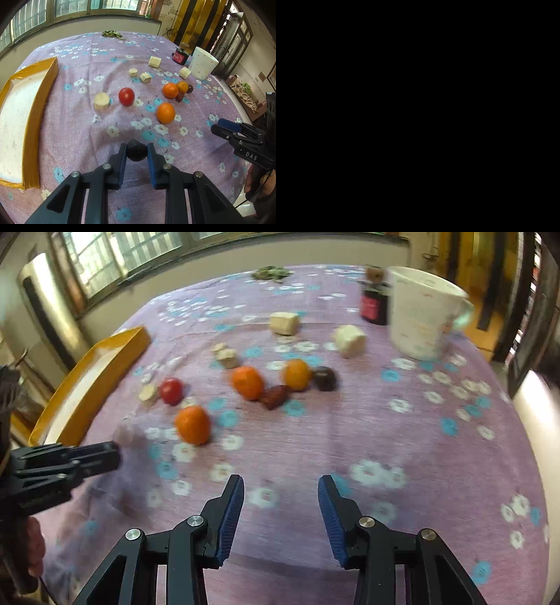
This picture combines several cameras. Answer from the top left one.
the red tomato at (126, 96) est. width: 2.9 centimetres
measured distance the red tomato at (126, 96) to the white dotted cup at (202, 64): 29.7 centimetres
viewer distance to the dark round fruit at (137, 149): 11.2 centimetres
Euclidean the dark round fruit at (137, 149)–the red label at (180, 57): 38.4 centimetres
